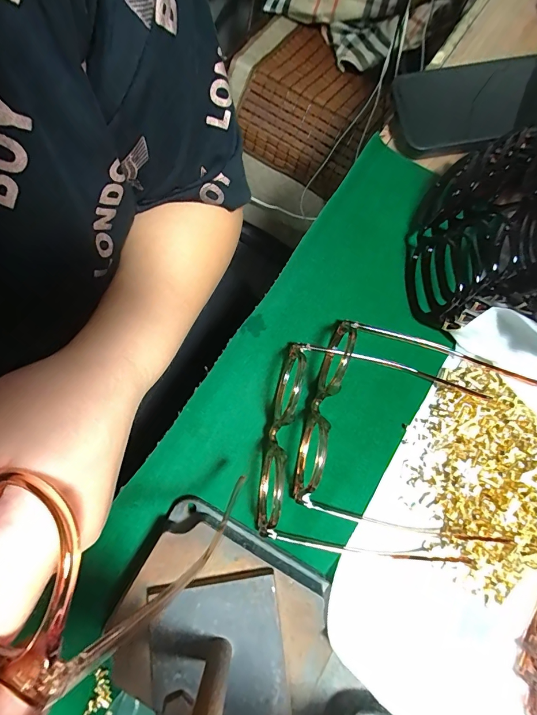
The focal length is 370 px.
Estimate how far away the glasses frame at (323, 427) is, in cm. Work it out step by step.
Opposite edges: (272, 399), (489, 399)
True size ~ 15.5 cm
Size in the image = 489 - 272 = 217 px
Depth = focal length * true size / size in the image = 370 * 15.5 / 217 = 26.4 cm
